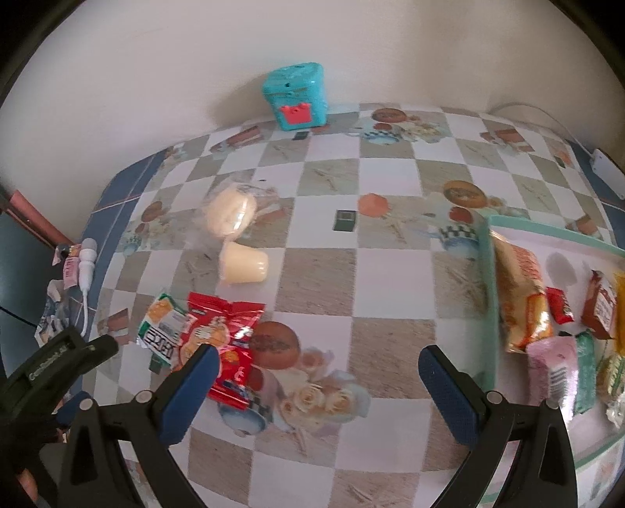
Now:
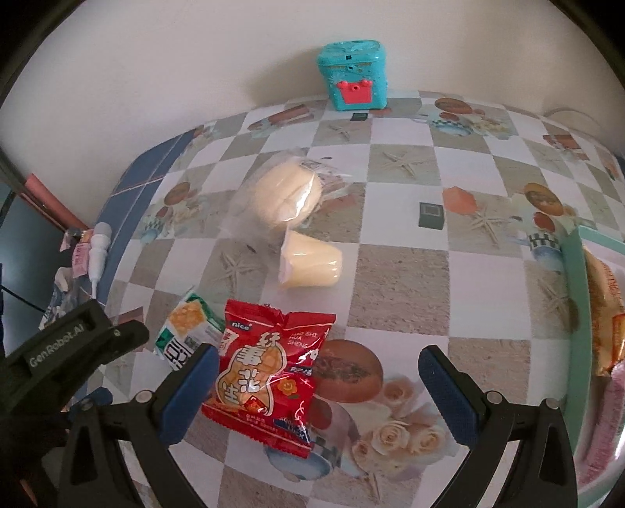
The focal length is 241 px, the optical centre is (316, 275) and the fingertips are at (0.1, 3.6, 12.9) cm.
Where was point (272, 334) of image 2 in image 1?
[220, 318]
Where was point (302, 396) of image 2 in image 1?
[242, 363]
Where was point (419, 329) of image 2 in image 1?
[328, 311]
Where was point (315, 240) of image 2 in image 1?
[247, 248]
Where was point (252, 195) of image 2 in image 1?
[205, 215]
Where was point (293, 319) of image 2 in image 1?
[235, 307]
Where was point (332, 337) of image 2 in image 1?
[263, 320]
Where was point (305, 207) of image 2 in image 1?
[243, 223]
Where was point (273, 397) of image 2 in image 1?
[221, 364]
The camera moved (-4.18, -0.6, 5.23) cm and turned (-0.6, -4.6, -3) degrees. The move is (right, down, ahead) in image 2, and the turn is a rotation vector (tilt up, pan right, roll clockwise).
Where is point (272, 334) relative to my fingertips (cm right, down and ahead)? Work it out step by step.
Same point in image 1: (220, 318)
Lens distortion: too large to triangulate
Depth by eye ≈ 12.9 cm
Right of the camera = (x - centre x) * depth / focal length = (272 - 316) * 12.9 / 241 = -2.4 cm
Down from the camera = (y - centre y) * depth / focal length = (334 - 275) * 12.9 / 241 = 3.2 cm
From the fingertips = (right, down, depth) - fingertips = (-2.4, 3.2, 12.9) - (0.1, 3.6, 12.9) = (-2.5, -0.4, 0.0) cm
Would closing now pinch that exact spot? maybe
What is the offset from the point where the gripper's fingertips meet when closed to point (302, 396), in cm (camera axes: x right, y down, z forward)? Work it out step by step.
Same point in image 1: (242, 363)
Lens distortion: too large to triangulate
Depth by eye ≈ 12.0 cm
Right of the camera ≈ -0.8 cm
Down from the camera ≈ 6.6 cm
From the fingertips = (right, down, depth) - fingertips = (-0.8, 6.6, 12.0) - (0.1, 3.6, 12.9) = (-0.9, 3.0, -0.9) cm
Would closing now pinch that exact spot? no
